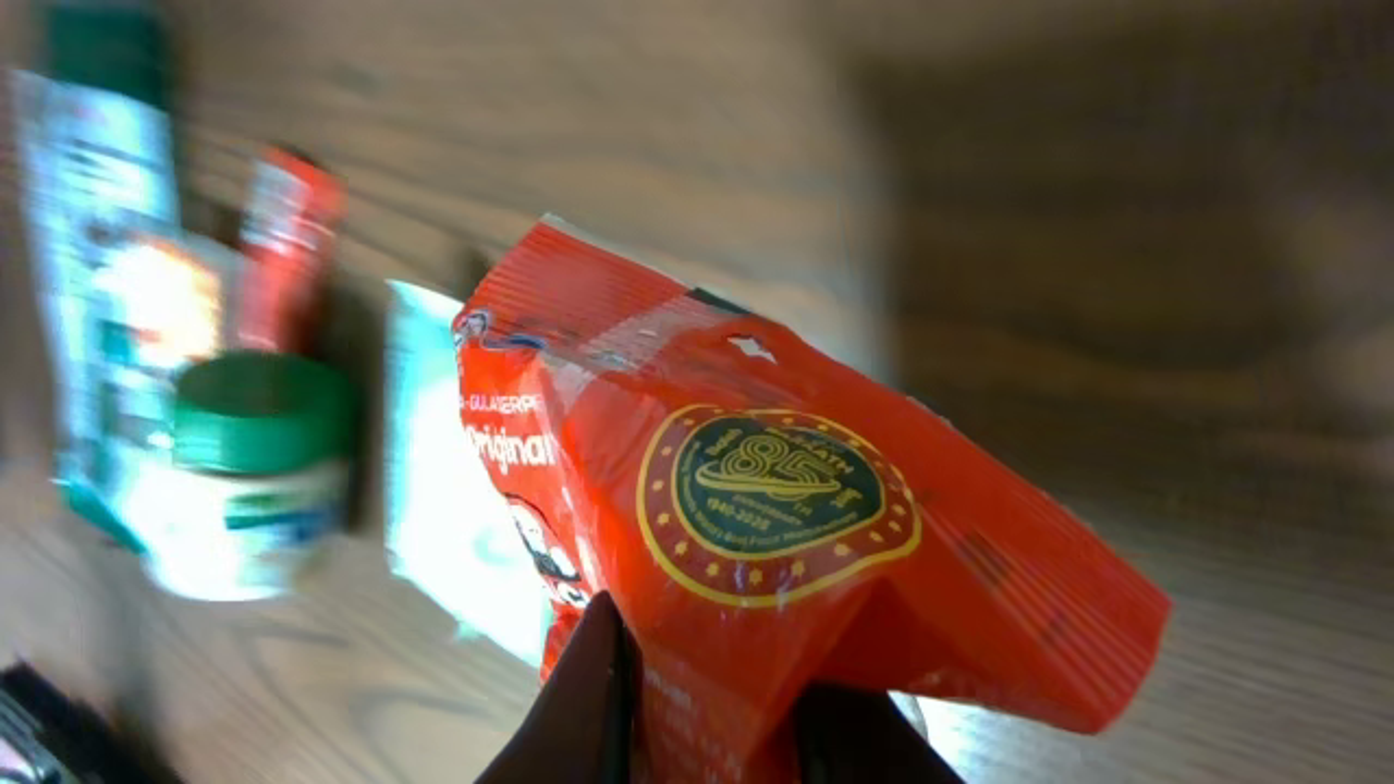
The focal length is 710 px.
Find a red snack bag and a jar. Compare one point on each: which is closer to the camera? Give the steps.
Red snack bag: pixel (811, 541), depth ≈ 7.1 cm
Jar: pixel (264, 403), depth ≈ 26.2 cm
Comparison: 7.1 < 26.2
Closer: red snack bag
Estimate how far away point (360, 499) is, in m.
0.31
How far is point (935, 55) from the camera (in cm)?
16.9
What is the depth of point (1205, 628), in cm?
16.4
